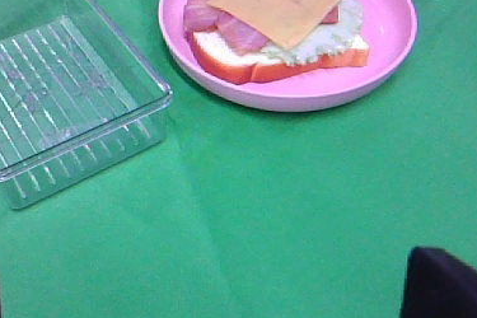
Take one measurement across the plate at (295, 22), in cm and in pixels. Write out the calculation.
Real size ≈ 20.8 cm
Edges: (159, 22), (416, 22)
Apparent size = 416 − 159 = 257 px
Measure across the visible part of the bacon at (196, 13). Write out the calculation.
Real size ≈ 2.9 cm
Edges: (183, 13), (218, 13)
Apparent size = 218 − 183 = 35 px
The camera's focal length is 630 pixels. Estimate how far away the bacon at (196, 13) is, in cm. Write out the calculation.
Depth = focal length × real size / apparent size = 630 × 2.9 / 35 = 52.2 cm
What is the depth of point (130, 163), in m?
0.45
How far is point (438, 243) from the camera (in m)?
0.41
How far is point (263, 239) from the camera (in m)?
0.41
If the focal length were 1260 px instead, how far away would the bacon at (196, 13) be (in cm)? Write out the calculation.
Depth = focal length × real size / apparent size = 1260 × 2.9 / 35 = 104.4 cm
